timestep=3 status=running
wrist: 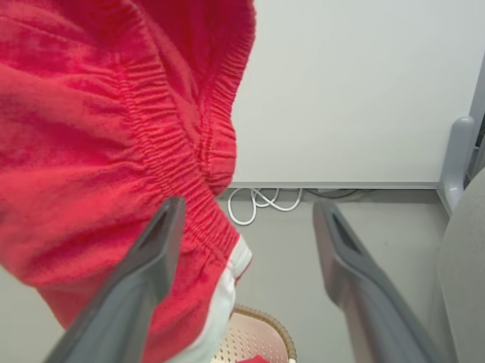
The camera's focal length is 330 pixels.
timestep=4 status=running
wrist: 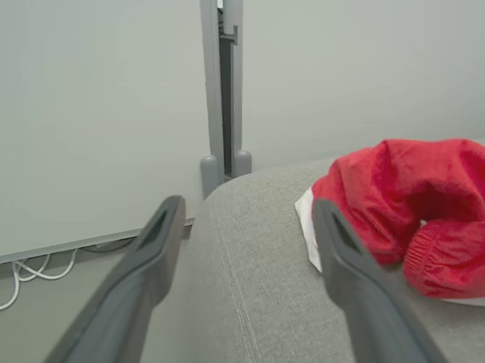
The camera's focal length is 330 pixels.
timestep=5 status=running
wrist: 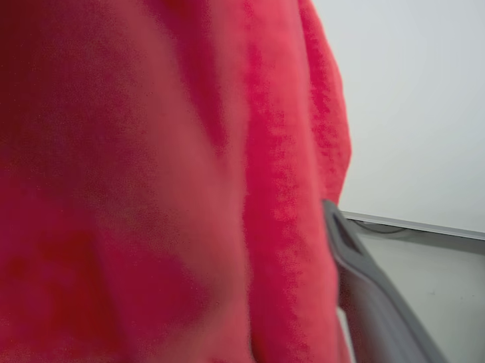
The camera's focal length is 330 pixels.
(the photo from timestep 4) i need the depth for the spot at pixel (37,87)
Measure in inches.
Approx. 22.0 in
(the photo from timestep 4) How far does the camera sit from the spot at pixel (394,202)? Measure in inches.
Approx. 9.2 in
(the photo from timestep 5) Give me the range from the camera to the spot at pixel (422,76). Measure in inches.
Approx. 21.4 in
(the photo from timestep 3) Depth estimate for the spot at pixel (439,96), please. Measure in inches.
Approx. 24.3 in
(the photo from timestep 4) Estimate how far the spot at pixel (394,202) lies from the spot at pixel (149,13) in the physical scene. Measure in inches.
Approx. 20.4 in
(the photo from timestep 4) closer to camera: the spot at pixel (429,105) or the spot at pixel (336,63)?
The spot at pixel (336,63)
